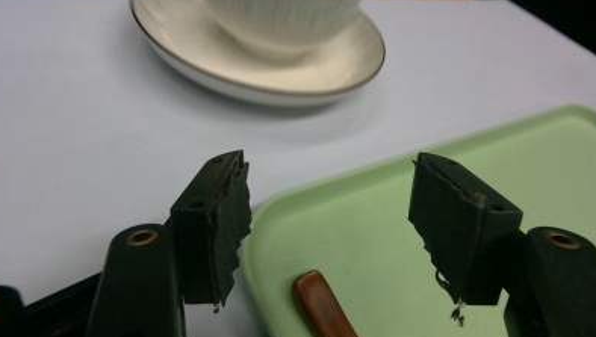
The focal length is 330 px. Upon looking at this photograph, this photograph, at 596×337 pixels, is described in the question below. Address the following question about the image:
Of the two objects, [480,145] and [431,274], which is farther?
[480,145]

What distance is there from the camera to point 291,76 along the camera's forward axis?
236 mm

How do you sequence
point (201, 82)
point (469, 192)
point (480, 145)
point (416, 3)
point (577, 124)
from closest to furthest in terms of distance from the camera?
point (469, 192) < point (201, 82) < point (480, 145) < point (577, 124) < point (416, 3)

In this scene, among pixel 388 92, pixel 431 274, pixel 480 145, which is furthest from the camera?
pixel 388 92

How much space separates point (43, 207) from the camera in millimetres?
143

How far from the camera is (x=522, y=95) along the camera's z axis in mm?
330

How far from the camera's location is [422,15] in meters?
0.398

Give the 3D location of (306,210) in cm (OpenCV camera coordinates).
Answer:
(0.4, 2.2, 16.9)

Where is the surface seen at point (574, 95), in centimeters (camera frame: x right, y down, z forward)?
(30.9, -8.1, 36.2)

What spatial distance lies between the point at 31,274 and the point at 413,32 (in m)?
0.381

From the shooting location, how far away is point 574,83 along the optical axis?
38.4cm

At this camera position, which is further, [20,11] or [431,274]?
[20,11]

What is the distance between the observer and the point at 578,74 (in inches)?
16.01

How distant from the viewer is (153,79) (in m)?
0.212

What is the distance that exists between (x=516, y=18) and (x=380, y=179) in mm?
470

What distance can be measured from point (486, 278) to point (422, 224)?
0.075ft

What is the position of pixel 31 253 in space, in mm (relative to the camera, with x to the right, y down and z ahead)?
(-107, 34, 131)

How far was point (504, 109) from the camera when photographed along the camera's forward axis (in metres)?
0.302

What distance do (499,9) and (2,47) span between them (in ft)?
1.962

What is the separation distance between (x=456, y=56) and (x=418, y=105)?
12.6 cm

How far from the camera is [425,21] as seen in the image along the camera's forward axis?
1.277 ft

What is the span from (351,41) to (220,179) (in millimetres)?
221

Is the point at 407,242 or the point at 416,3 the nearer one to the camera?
the point at 407,242
